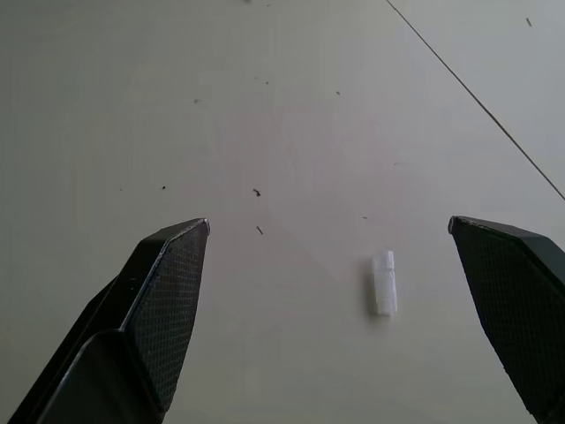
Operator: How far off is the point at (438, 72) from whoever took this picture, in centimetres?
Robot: Roughly 27 centimetres
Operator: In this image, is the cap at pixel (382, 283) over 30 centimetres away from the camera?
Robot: No
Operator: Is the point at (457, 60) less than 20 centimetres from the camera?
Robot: No
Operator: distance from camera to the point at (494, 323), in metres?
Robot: Roughly 0.08 metres
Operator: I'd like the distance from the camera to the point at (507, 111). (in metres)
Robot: Roughly 0.26 metres
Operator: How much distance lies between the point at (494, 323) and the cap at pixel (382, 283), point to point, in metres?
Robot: Roughly 0.09 metres
